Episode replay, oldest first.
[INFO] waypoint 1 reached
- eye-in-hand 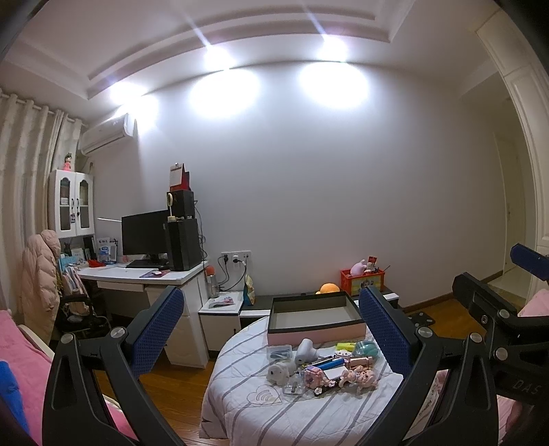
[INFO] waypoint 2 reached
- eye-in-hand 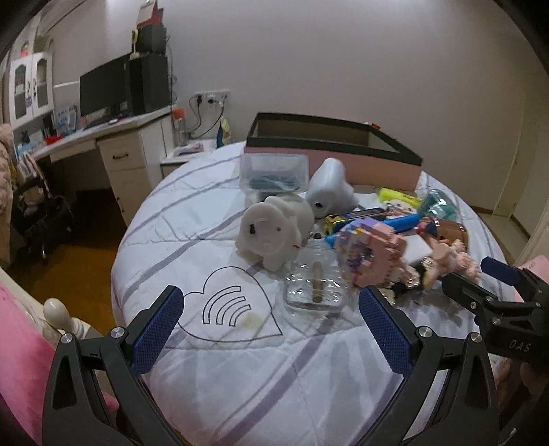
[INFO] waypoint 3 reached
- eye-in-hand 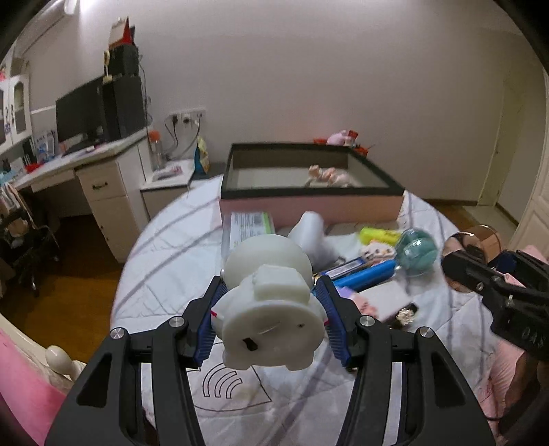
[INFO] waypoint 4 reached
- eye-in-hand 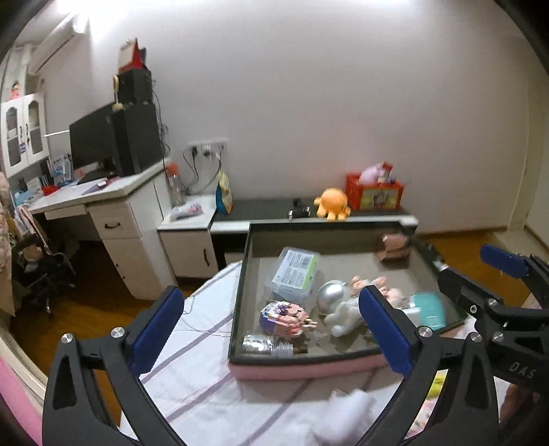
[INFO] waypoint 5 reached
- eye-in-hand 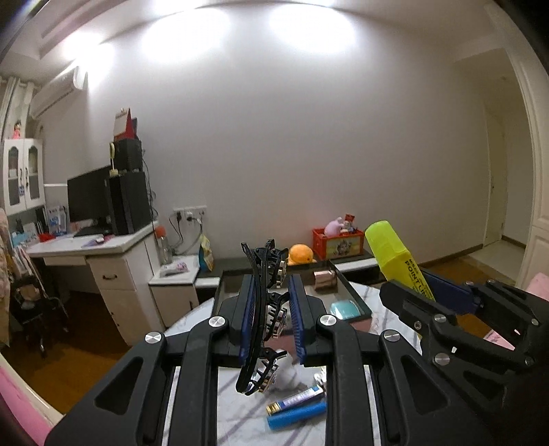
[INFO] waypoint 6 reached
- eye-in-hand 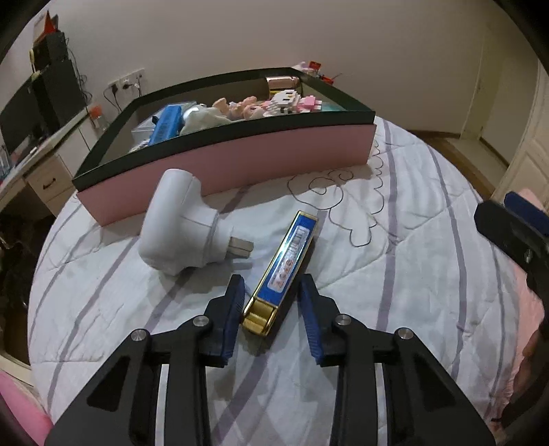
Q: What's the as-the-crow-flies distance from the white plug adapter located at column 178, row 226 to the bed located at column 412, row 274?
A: ~0.15 meters
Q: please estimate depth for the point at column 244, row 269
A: ~0.13 meters
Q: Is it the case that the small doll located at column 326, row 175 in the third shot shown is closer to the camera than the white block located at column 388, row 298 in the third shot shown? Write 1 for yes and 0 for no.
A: 0
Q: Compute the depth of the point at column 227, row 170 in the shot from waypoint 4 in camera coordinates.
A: ~1.25 meters
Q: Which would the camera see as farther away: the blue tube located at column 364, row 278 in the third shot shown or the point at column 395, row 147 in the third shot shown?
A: the point at column 395, row 147 in the third shot shown
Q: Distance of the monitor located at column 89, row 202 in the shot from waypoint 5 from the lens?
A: ~1.12 meters
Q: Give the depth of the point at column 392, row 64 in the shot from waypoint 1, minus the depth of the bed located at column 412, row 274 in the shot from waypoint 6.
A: 1.35 meters
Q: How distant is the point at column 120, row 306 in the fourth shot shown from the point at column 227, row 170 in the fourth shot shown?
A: ~1.12 meters
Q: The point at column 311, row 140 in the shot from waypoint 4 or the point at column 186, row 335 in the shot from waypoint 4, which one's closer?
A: the point at column 186, row 335 in the shot from waypoint 4
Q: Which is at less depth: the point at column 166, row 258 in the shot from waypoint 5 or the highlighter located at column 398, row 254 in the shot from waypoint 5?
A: the highlighter located at column 398, row 254 in the shot from waypoint 5
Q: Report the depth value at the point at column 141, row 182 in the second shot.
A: ~0.96 meters
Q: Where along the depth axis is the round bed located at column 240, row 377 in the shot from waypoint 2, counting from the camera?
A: ~0.09 meters
